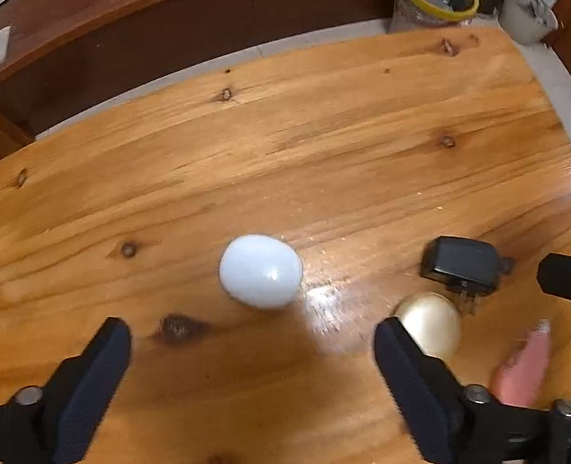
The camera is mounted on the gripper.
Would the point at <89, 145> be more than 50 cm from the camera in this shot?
No
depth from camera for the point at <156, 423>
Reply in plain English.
The estimated depth of the point at <156, 423> from the camera is 21.3 cm.
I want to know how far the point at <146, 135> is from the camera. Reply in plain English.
The depth of the point at <146, 135> is 26.1 cm.
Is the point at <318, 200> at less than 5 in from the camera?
No
